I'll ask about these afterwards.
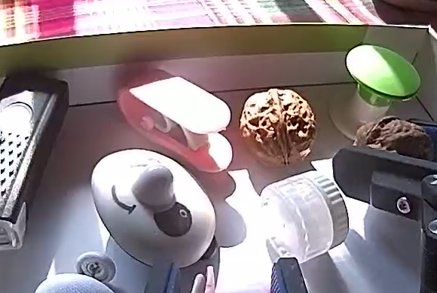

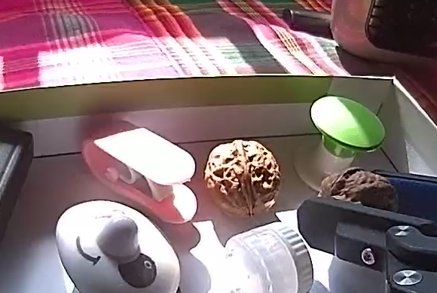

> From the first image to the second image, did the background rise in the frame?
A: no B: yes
A
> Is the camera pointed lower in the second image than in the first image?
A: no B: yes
A
